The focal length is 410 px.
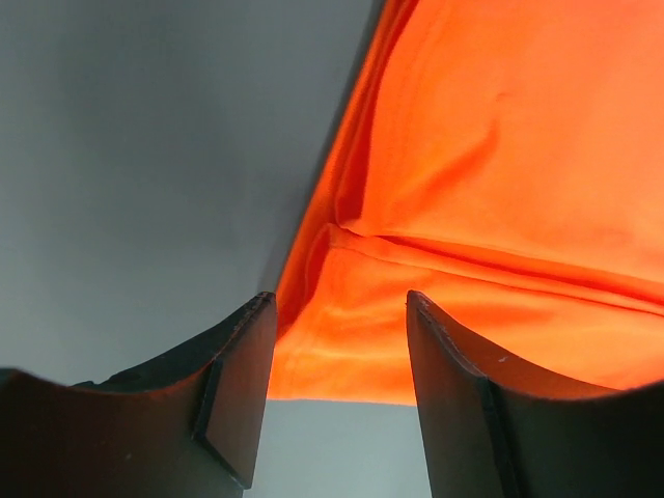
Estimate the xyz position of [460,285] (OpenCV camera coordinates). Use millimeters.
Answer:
(61, 18, 202)

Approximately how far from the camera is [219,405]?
0.08 m

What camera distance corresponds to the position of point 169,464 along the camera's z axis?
64 millimetres

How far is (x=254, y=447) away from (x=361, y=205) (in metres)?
0.10

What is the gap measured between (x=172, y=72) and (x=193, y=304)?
0.09 metres

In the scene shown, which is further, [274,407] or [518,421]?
[274,407]

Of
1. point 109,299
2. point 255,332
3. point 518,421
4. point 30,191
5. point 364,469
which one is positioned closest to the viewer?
point 518,421

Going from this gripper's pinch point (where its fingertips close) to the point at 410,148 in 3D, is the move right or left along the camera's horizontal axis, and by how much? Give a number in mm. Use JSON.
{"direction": "right", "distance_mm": 28}

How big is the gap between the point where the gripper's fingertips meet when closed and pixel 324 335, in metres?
0.05

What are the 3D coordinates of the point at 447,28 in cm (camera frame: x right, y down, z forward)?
(4.0, -8.0, 14.5)

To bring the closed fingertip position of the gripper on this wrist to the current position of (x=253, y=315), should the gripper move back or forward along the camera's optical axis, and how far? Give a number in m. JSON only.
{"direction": "back", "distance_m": 0.033}

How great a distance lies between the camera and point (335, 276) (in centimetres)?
18.2

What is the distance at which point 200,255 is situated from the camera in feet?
0.55

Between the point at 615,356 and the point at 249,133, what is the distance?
0.896 feet

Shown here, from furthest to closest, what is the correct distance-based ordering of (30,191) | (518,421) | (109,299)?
1. (109,299)
2. (30,191)
3. (518,421)

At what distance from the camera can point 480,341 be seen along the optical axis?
0.10m

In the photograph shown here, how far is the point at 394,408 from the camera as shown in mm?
238

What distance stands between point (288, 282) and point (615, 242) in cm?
18.0

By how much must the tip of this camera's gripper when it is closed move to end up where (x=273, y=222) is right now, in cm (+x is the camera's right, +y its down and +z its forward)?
(-2.7, -3.0, 1.8)

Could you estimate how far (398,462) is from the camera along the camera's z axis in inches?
10.44

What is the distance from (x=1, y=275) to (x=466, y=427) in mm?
169

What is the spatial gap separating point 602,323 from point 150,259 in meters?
0.25

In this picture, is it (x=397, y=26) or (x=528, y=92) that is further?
(x=528, y=92)

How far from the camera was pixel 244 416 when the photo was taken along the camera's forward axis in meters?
0.10

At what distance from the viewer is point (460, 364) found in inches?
3.24

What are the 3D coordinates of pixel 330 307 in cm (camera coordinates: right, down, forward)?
(-0.3, 2.7, 18.9)

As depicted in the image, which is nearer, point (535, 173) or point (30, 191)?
point (30, 191)
